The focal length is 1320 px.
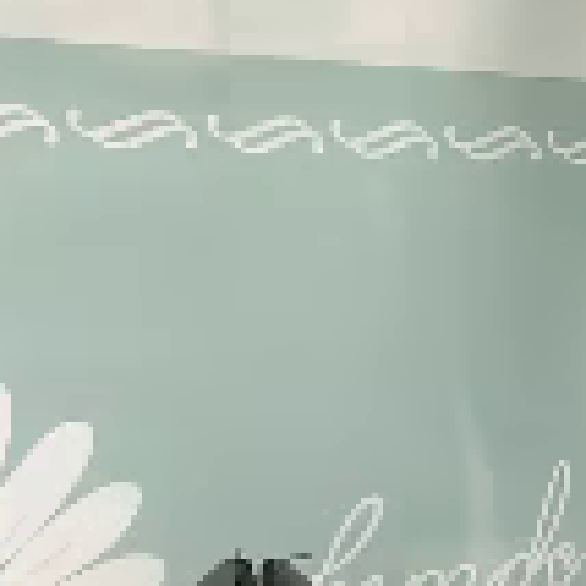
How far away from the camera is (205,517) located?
0.313 meters

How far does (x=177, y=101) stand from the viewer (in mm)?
309

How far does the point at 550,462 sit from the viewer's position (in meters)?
0.369

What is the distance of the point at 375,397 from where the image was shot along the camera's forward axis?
338 mm

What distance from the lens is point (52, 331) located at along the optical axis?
0.293m

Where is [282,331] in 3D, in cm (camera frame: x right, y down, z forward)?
(-0.3, 0.9, 32.4)

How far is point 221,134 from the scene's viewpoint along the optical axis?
0.315 metres

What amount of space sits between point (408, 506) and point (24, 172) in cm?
13.3

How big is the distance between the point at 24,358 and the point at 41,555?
0.147ft

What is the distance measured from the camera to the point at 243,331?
318mm

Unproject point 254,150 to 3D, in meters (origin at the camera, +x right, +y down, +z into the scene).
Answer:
(-0.009, -0.034, 0.319)

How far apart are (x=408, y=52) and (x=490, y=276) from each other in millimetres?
63

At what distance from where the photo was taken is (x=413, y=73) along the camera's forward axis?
0.343m

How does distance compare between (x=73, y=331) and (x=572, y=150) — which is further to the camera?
(x=572, y=150)

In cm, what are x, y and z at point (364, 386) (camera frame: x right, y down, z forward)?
(1.8, 2.4, 33.6)

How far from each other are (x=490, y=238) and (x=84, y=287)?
117mm

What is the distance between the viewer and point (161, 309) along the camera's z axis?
1.008 feet

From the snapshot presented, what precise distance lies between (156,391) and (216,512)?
3.4 centimetres

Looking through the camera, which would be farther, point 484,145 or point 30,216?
point 484,145

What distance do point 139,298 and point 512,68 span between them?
12.4 centimetres

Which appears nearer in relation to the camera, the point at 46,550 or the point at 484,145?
the point at 46,550
